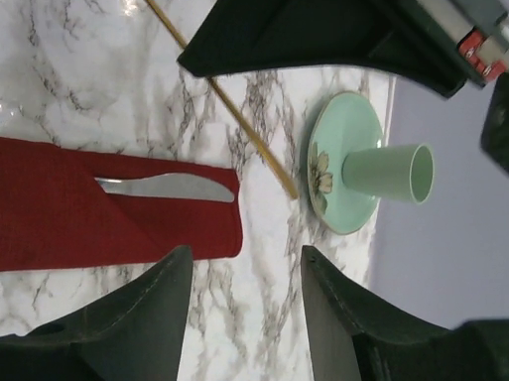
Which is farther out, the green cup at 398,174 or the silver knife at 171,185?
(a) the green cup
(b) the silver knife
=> a
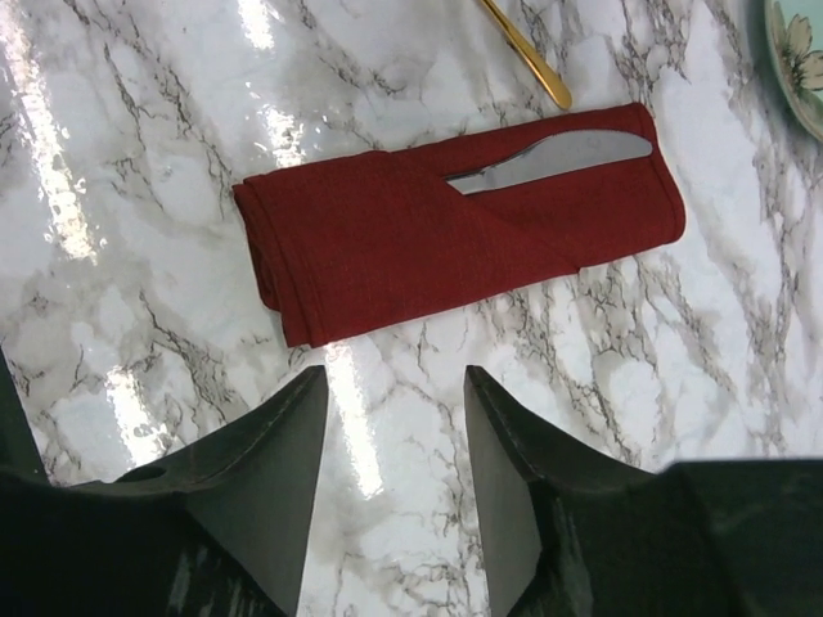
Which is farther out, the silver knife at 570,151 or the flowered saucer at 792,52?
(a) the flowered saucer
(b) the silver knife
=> a
